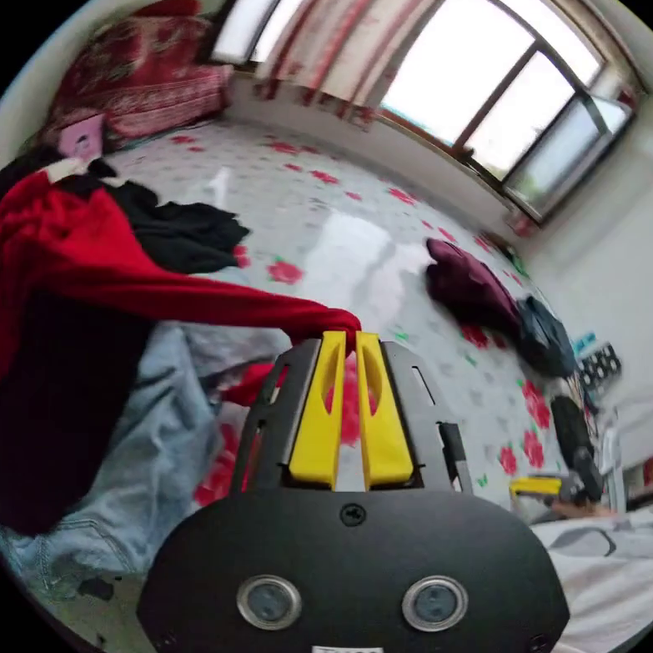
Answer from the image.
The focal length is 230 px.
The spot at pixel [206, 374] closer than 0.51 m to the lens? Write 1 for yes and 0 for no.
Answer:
1
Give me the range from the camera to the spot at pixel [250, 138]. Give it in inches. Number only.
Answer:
45.6
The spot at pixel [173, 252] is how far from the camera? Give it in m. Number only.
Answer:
0.390
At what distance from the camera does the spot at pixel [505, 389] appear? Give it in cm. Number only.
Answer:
57.8
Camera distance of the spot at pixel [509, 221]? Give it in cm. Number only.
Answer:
152.7
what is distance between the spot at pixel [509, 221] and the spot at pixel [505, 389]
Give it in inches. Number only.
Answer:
70.7
